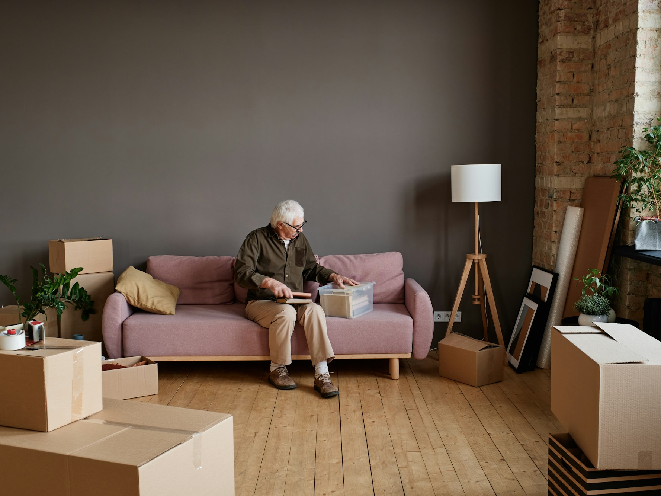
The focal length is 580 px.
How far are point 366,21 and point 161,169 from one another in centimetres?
199

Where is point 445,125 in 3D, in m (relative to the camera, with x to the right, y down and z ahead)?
(0.92, -0.98, 4.60)

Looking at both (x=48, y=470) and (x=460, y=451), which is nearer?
(x=48, y=470)

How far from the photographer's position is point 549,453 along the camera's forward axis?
217 centimetres

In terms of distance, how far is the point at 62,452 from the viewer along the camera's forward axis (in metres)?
1.69

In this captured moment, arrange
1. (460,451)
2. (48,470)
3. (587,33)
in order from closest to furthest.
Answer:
1. (48,470)
2. (460,451)
3. (587,33)

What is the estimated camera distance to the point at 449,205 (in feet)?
15.3

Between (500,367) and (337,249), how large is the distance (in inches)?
62.0

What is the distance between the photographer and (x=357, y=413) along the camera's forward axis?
11.1 feet

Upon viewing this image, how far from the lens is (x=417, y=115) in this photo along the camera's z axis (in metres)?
4.60

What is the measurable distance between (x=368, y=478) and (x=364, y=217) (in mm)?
2441

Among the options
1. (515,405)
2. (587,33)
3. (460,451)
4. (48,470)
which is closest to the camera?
(48,470)

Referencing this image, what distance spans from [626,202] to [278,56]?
2741mm

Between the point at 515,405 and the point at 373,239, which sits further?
the point at 373,239

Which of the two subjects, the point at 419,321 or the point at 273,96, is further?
the point at 273,96

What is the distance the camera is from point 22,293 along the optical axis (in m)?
4.70

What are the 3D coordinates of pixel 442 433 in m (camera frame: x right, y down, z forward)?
(0.59, 0.98, 3.06)

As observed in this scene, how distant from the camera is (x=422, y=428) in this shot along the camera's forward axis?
10.3 ft

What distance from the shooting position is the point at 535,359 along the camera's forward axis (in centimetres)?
417

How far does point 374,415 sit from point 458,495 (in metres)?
0.95

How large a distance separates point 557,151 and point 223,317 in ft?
8.81

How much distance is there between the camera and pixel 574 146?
4208mm

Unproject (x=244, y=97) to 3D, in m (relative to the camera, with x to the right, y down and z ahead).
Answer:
(-0.68, -1.19, 4.59)
